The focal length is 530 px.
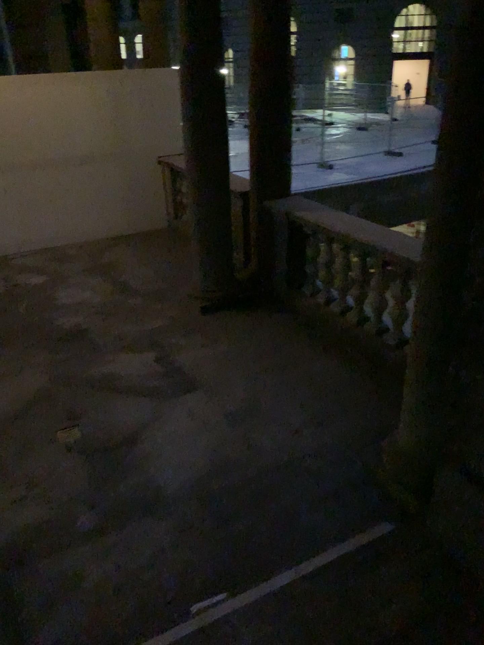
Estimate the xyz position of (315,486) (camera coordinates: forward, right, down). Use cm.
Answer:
(311, 43, 99)

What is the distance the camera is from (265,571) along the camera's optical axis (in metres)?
2.58

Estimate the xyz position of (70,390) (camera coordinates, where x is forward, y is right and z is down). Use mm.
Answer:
(4078, -1300, 573)

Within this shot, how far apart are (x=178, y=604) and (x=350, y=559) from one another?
813 mm

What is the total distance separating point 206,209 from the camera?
4895 millimetres

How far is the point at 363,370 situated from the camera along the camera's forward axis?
416 centimetres

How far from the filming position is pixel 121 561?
2.66 meters

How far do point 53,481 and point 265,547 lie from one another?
4.40ft

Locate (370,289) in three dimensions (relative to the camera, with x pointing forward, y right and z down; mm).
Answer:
(4223, 1024, -203)

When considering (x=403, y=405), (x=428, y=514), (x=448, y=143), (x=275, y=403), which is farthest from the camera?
(x=275, y=403)

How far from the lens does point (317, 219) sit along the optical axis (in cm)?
456

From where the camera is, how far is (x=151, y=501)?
9.95 feet

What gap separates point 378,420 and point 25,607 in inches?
92.1

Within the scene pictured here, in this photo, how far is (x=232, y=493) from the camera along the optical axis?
3072 millimetres

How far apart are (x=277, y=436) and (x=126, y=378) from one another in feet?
4.51

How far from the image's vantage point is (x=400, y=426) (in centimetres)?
299

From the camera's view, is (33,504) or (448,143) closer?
(448,143)

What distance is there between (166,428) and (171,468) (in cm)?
41

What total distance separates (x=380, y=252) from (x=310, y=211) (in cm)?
96

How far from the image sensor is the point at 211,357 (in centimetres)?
444

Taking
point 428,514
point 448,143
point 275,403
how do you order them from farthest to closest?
1. point 275,403
2. point 428,514
3. point 448,143

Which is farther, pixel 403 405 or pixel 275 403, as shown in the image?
pixel 275 403

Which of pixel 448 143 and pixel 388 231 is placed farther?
pixel 388 231
